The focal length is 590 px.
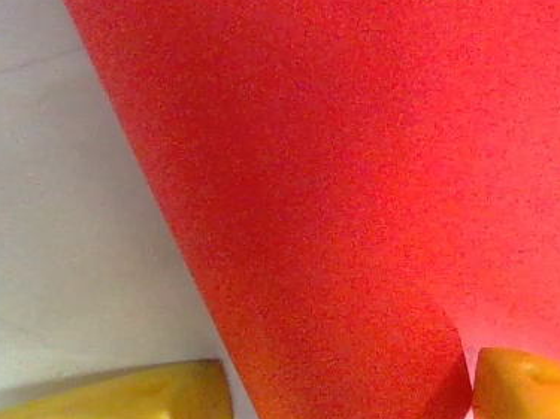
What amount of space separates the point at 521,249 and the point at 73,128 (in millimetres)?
70

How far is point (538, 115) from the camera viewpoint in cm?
8.4

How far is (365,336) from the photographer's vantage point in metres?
0.092

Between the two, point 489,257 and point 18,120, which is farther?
point 489,257

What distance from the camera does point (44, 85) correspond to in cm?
7.0

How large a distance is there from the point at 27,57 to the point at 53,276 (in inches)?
1.16

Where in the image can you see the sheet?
(417, 103)

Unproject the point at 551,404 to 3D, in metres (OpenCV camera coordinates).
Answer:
(0.033, 0.024, 0.071)

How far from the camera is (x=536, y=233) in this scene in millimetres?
93

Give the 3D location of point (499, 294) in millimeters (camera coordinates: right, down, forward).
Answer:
(36, 14, 96)

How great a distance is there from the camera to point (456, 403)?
0.104m

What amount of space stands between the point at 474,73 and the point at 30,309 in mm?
69

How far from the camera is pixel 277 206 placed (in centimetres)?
8.1

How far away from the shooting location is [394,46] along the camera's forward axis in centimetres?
7.5

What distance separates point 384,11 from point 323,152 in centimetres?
2.0

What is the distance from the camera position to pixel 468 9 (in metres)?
0.075
